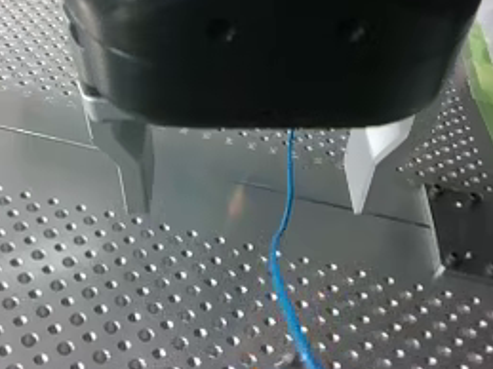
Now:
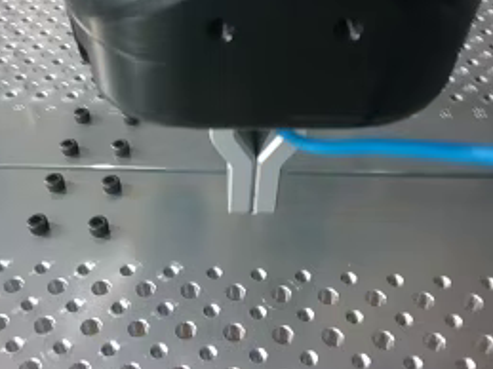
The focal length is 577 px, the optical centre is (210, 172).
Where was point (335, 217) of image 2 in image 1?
[42, 164]
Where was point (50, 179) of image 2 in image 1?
out of view
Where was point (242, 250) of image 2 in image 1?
out of view
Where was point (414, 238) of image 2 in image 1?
[83, 184]
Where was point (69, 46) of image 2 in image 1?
out of view
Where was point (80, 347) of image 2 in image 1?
out of view
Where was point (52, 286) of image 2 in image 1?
out of view
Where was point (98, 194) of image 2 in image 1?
out of view
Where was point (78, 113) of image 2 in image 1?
out of view
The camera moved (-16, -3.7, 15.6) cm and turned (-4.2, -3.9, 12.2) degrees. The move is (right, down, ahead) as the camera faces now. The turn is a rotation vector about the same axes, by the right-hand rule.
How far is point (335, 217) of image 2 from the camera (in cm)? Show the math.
Match in image 1: (42, 164)
Lens distortion: small
With the camera's turn undone = (42, 164) rotated by (4.2, 3.9, -12.2) degrees = (81, 153)
Shift in x = 81 - 335 = -254 px
Pixels from centre = 81 - 210 = -129 px
Depth = (focal length · move right - pixels from centre · move ahead) / shift = (577 · (-16) - (-129) · 15.6) / (-254) = (-9232 - (-2012.4)) / (-254) = -7219.6 / (-254) = 28.4 cm
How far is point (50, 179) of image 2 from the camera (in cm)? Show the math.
Match in image 1: out of view, so can't triangulate
Estimated depth ≈ 30.9 cm
